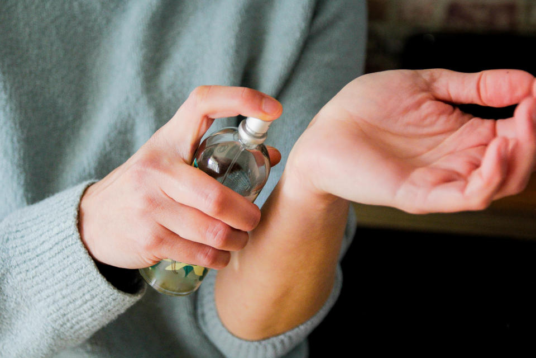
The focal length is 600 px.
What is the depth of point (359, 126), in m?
0.359
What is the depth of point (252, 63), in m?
0.520
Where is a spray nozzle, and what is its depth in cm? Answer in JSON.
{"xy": [253, 130], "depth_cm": 36.9}
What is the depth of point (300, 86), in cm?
50.4
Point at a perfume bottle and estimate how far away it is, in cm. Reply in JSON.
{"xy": [231, 172], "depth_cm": 40.5}
